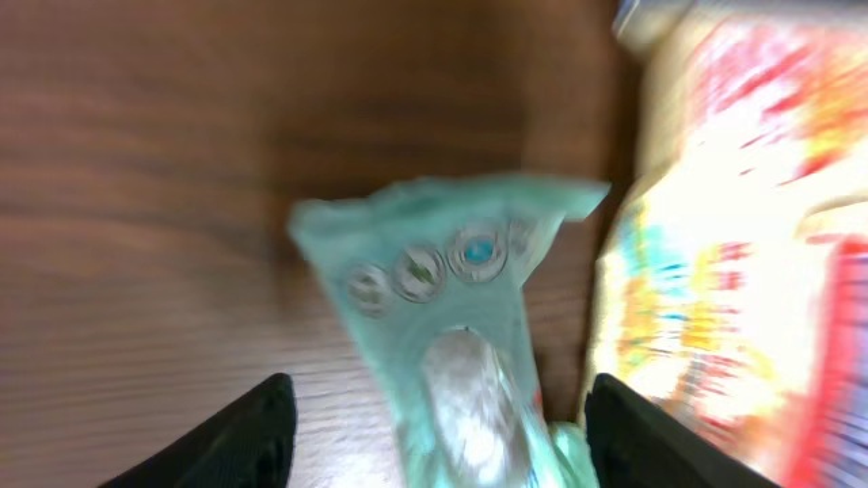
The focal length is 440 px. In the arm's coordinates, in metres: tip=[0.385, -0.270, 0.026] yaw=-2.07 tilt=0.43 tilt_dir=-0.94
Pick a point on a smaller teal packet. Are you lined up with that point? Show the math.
Smaller teal packet: at (456, 312)
Spot straight below the gripper: (423, 378)
Gap right in the picture ≈ 0.008 m
Gap up in the picture ≈ 0.016 m
Picture right, in the arm's axes = (cos(yaw), sin(yaw)) = (cos(-2.07), sin(-2.07)) = (-0.479, -0.878)
Picture up, in the arm's axes = (-sin(yaw), cos(yaw)) = (0.878, -0.479)
Move = gap right × picture right + gap up × picture up = 0.008 × (-0.479, -0.878) + 0.016 × (0.878, -0.479) = (0.010, -0.015) m
Target = tip + move = (0.385, -0.270) + (0.010, -0.015) = (0.395, -0.285) m
Length of the move = √(0.010² + (-0.015)²) = 0.018 m
Lined up (within 0.02 m)? 0.018 < 0.02, so yes
